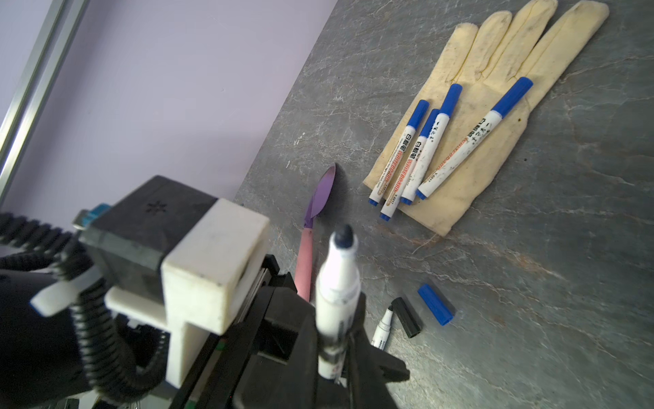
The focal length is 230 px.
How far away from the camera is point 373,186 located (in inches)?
12.17

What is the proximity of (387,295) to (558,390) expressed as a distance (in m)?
0.14

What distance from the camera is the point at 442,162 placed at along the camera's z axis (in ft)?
0.79

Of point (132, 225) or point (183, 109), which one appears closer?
point (132, 225)

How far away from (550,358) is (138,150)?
0.73 meters

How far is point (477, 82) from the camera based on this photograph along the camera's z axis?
0.844ft

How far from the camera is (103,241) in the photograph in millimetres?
63

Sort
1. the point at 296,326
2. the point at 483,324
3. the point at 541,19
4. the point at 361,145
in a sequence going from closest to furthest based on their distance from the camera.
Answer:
1. the point at 296,326
2. the point at 483,324
3. the point at 541,19
4. the point at 361,145

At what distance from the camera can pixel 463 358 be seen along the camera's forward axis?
198 millimetres

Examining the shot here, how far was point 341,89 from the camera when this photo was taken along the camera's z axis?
1.459 feet

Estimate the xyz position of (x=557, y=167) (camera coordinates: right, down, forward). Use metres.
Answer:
(0.193, -0.024, 0.196)

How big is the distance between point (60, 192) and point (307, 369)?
71.5 centimetres

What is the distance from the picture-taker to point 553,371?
163mm

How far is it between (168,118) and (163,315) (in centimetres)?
59.2

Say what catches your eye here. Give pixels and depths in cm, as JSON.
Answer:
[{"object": "table", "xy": [530, 283], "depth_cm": 18.5}, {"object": "black cap", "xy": [407, 317], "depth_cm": 23.2}, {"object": "blue cap", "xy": [436, 304], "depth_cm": 21.7}, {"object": "loose pen", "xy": [382, 327], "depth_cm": 24.0}, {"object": "glove", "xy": [495, 85], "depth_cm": 24.3}]

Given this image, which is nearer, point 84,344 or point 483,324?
point 84,344

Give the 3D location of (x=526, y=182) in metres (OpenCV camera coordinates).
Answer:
(0.176, -0.012, 0.207)

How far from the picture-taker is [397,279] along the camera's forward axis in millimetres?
257
